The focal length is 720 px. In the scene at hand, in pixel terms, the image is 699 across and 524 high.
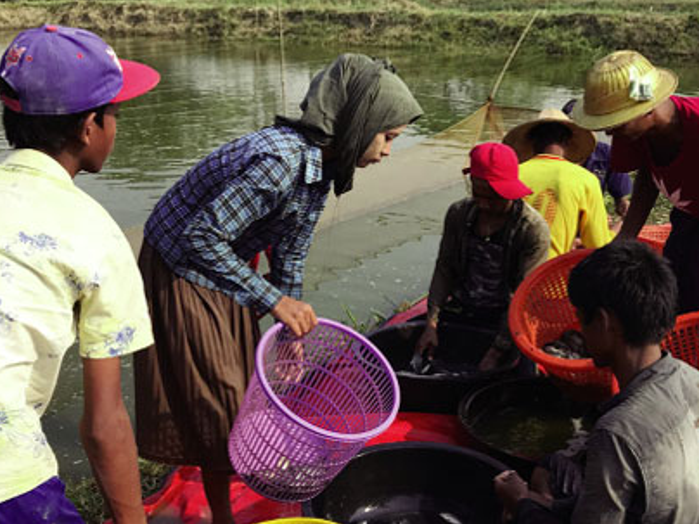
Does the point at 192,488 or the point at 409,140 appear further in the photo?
the point at 409,140

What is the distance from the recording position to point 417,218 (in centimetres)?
716

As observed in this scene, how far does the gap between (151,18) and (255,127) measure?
2191 centimetres

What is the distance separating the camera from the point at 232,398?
2263 millimetres

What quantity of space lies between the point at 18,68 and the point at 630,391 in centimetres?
148

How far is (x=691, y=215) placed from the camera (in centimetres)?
285

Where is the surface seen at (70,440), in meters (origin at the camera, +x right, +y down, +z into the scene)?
(-1.41, 0.90, 3.63)

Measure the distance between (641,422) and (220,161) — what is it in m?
1.32

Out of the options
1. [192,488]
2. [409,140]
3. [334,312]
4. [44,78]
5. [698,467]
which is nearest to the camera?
[44,78]

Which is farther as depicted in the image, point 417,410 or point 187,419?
point 417,410

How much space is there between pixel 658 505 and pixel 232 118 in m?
13.0

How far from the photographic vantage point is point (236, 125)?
43.2 ft

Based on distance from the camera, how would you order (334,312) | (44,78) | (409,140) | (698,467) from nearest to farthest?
(44,78) → (698,467) → (334,312) → (409,140)

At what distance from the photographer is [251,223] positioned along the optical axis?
221cm

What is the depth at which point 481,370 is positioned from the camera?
320cm

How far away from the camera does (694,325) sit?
108 inches

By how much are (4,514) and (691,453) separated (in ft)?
4.73

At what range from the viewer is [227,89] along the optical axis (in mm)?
17398

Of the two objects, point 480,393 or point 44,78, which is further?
point 480,393

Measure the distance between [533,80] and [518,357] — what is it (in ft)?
55.3

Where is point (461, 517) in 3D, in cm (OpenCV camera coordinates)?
(41, 94, 259)

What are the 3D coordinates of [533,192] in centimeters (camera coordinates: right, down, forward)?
(90, -34, 350)

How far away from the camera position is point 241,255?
230 cm
